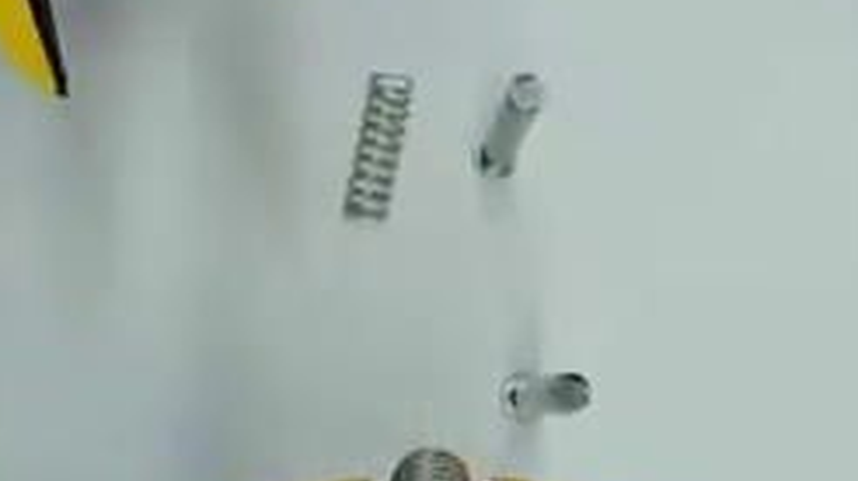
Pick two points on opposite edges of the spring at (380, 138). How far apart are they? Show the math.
True span ≈ 5.4 cm
Endpoints: (365, 217), (394, 73)
Apparent span = √((394 - 365)² + (217 - 73)²) = 147 px
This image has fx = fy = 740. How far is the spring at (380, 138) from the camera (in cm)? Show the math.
Distance = focal length × true span / apparent span = 740 × 5.4 / 147 = 27.2 cm
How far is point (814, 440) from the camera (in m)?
0.23
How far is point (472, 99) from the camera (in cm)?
27.2
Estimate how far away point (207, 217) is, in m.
0.25
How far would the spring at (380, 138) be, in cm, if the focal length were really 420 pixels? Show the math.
Distance = focal length × true span / apparent span = 420 × 5.4 / 147 = 15.4 cm
